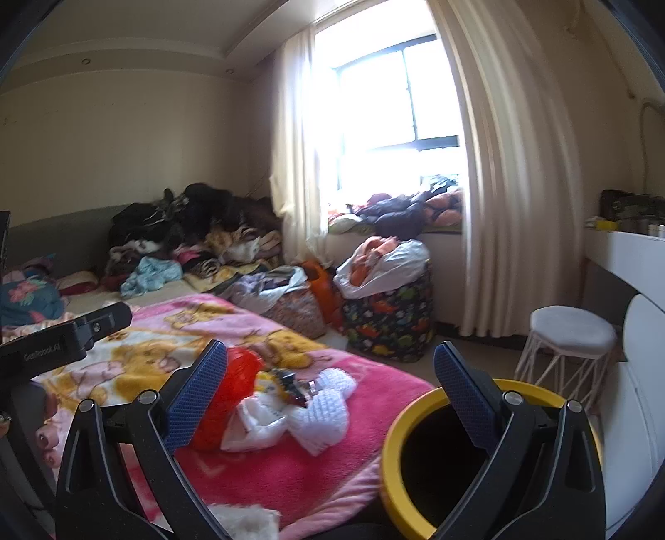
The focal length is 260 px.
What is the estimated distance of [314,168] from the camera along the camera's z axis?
180.2cm

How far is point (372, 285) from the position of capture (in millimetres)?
1195

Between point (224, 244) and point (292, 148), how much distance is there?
0.913 m

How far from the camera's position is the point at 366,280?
1.233 m

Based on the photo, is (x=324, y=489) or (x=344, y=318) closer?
(x=324, y=489)

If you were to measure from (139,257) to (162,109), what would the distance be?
5.634ft

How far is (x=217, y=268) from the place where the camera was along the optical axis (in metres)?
1.700

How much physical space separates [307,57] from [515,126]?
5.676ft

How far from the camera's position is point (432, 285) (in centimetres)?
133.0

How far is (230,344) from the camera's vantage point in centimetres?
50.1

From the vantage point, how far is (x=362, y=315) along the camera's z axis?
51.18 inches

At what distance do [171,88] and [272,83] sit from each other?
1146mm

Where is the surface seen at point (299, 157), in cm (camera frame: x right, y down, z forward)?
(-23.6, -88.1, 180.1)

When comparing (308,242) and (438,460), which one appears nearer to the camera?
(438,460)

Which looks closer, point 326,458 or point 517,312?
point 326,458

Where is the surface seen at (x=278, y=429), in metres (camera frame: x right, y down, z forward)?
(-0.058, 0.171, 0.237)

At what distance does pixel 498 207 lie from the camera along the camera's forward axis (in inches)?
40.00

